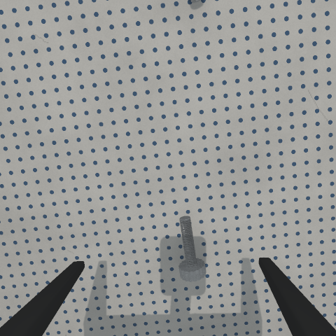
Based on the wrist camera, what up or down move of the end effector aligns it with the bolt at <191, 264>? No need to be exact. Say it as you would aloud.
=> Down by twenty millimetres.
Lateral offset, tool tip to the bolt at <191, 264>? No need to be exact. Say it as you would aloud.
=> Right by twelve millimetres.
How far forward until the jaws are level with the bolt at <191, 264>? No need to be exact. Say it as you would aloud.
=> Thirty-four millimetres.
